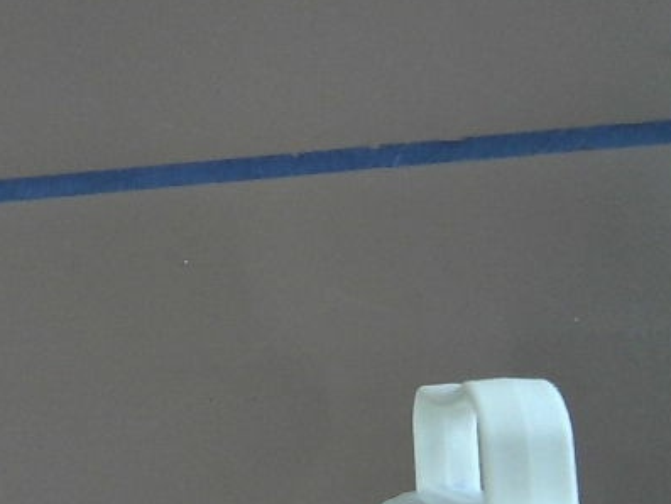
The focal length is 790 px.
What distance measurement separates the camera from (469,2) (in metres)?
0.336

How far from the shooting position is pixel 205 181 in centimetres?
33.2

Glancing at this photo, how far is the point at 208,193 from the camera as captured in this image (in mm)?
331

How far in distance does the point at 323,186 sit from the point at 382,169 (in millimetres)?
26

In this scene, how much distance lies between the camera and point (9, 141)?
0.331m

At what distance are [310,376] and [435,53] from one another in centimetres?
14.4

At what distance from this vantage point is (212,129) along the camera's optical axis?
13.09 inches

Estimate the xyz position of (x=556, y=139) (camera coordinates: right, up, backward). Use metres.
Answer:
(0.091, 0.046, -0.335)

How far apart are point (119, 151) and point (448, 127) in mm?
139

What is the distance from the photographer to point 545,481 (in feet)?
0.570

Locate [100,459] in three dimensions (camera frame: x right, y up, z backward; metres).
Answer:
(-0.100, -0.088, -0.326)

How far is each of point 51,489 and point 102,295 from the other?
0.087 m

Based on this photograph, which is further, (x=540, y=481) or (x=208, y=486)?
(x=208, y=486)

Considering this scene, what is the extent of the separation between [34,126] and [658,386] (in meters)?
0.283

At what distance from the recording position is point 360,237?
1.088 ft

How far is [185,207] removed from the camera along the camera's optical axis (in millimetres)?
331

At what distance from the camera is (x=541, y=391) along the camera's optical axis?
18.8 centimetres

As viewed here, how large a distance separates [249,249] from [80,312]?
77mm

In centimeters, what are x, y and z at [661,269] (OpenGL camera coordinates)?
(13.4, -0.8, -33.3)

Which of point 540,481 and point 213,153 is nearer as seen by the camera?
point 540,481
